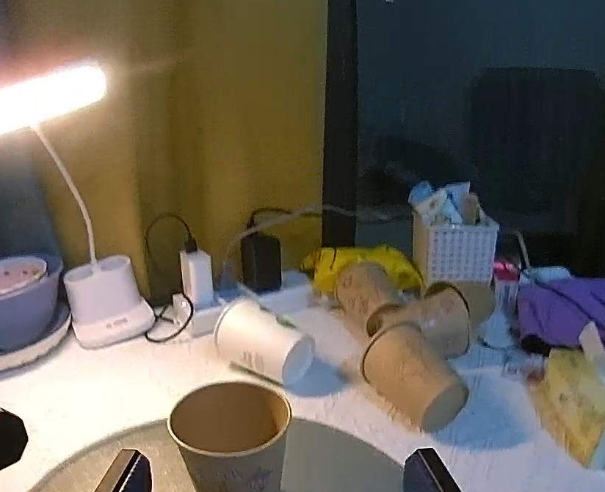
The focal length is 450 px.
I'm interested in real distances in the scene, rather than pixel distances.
How far is the spot at 554,298 away from the spot at 376,421?
31 cm.
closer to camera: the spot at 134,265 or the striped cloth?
There isn't a striped cloth in this view.
At which pixel can you see the white cup, and how far away, in cm?
265,344, 41 cm
For this image, is the camera closer to the lit desk lamp or not, when compared with the spot at 485,457? (Y/N)
N.
Where along the depth axis is the tissue pack, counting from the camera?
31 cm.
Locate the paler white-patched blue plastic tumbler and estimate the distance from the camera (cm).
I can't spot any paler white-patched blue plastic tumbler.
Locate the purple bowl and estimate the distance from the camera (cm).
6,302, 41 cm
